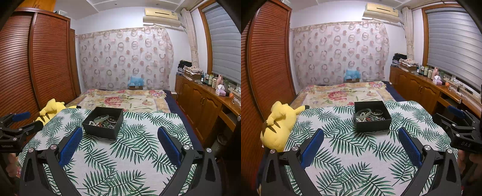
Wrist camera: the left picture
[request] Which of these two is further from the camera: the spot at pixel (193, 80), the spot at pixel (164, 38)? Tell me briefly.
[reply] The spot at pixel (164, 38) lies farther out.
[request] Which of these two is further from the camera: the spot at pixel (136, 95), the spot at pixel (111, 75)? Tell me briefly.
[reply] The spot at pixel (111, 75) lies farther out.
[request] Which of these two is further from the camera: the spot at pixel (102, 138), the spot at pixel (103, 62)? Tell me briefly.
[reply] The spot at pixel (103, 62) lies farther out.
[request] What's the camera depth reading for the spot at pixel (104, 61)? Tell me briefly.
[reply] Looks like 206 cm.
